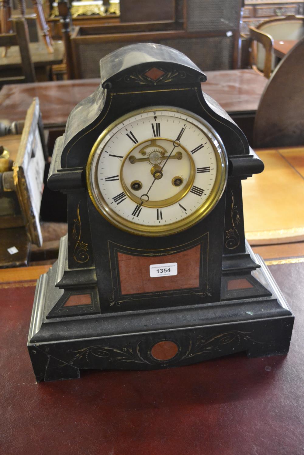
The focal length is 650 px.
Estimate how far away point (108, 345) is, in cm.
86.1
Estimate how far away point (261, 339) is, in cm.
89.2
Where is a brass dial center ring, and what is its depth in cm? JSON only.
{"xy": [157, 163], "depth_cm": 77.7}
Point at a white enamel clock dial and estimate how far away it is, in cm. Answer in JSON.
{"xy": [156, 170], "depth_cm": 77.8}
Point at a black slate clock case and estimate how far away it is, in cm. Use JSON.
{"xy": [96, 248], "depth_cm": 82.1}
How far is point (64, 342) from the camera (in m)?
0.848
